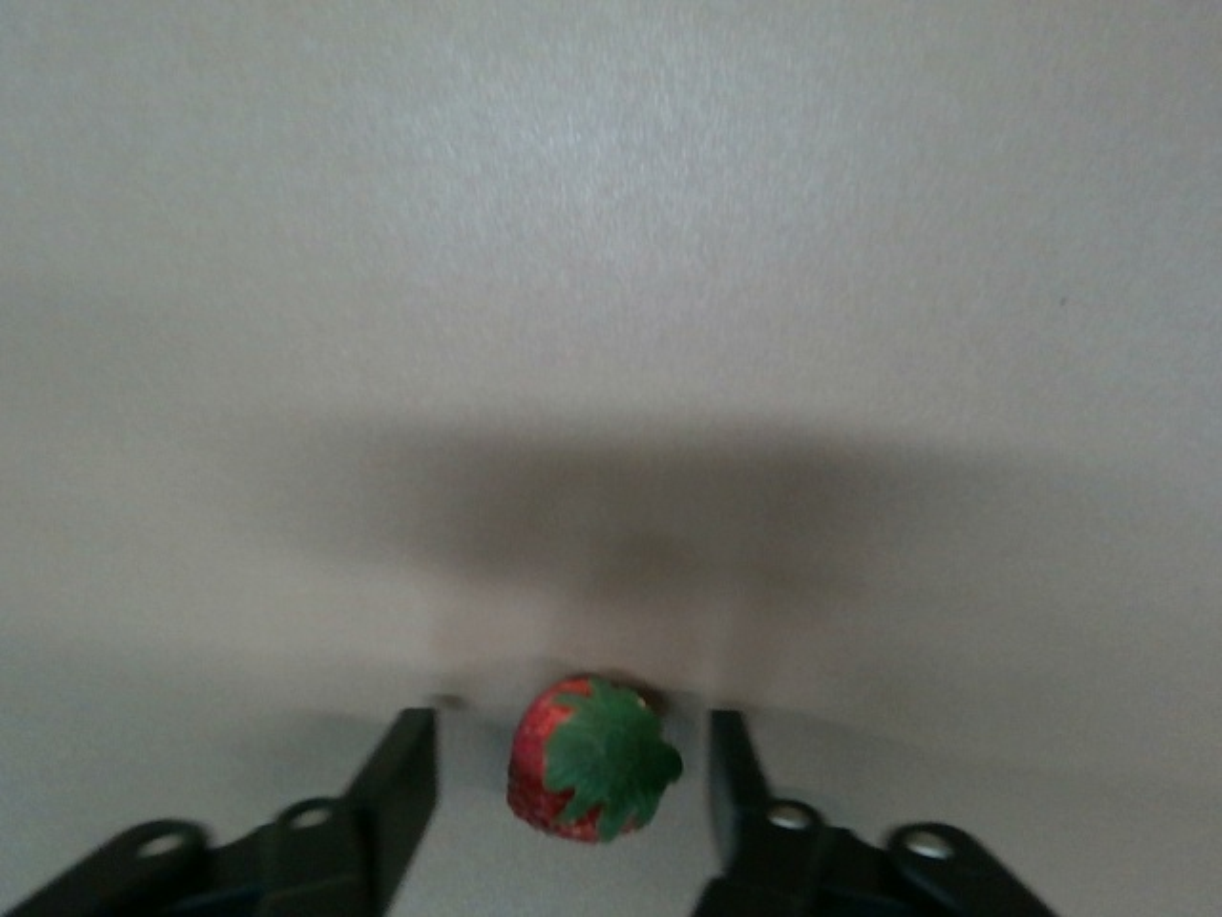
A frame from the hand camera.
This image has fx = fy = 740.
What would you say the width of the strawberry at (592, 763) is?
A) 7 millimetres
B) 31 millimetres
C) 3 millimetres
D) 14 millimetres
B

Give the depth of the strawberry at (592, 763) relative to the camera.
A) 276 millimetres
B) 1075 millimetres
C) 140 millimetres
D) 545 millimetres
C

